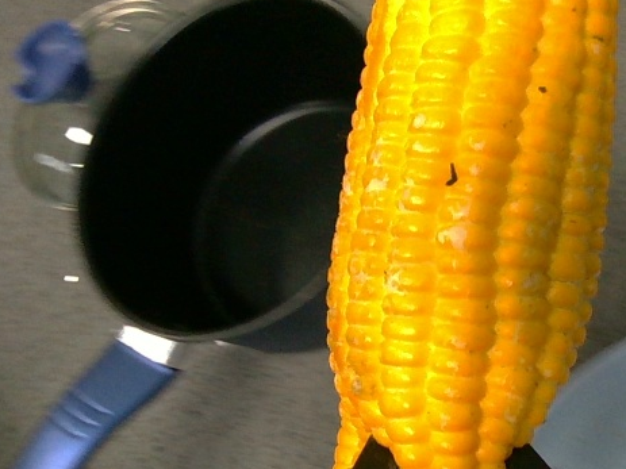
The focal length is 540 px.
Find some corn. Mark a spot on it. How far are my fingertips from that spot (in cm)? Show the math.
Where the fingertips would meet: at (425, 430), depth ≈ 10.0 cm
Corn: at (465, 272), depth ≈ 7.9 cm
Forward = object depth − fingertip depth = 7.9 − 10.0 = -2.1 cm
Right of the fingertips ≈ 0.4 cm
Down from the fingertips ≈ -2.8 cm
Straight-line distance = √(forward² + right² + down²) = √((-2.1)² + 0.4² + (-2.8)²) = 3.5 cm
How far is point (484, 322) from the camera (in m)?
0.079
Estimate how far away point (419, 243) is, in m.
0.081
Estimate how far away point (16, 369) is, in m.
0.372
